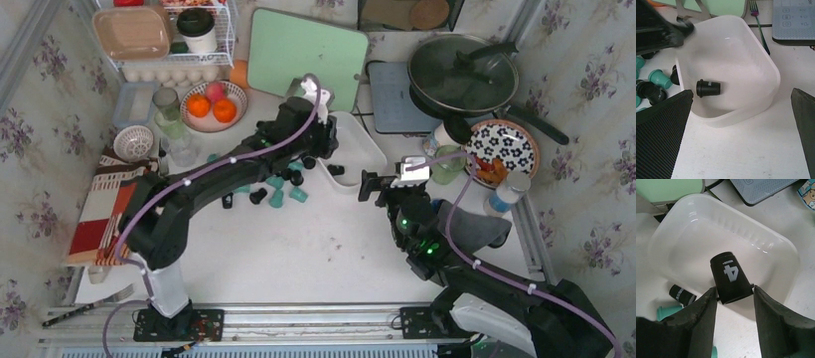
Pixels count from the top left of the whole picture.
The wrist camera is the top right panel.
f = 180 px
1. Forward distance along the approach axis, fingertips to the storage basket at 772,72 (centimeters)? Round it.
Looking down the gripper's axis, the fingertips are behind the storage basket at 772,72 by 12 centimeters.
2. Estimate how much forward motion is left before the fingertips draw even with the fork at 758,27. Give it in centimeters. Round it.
Along where the gripper points, the separation between its tips and the fork at 758,27 is 31 centimeters.
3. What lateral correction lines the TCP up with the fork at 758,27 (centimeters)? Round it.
The left/right displacement of the fork at 758,27 relative to the tool tip is 5 centimeters to the right.
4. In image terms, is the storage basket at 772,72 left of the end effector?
no
